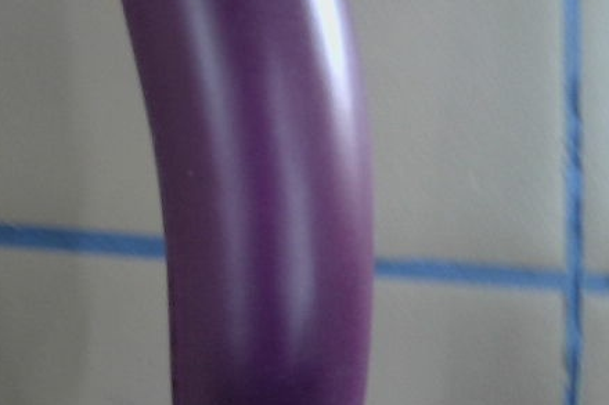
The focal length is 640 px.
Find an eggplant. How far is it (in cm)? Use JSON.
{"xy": [234, 2], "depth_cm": 11.5}
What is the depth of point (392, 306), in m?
0.295
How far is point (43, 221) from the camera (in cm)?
27.0
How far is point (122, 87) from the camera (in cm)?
28.0
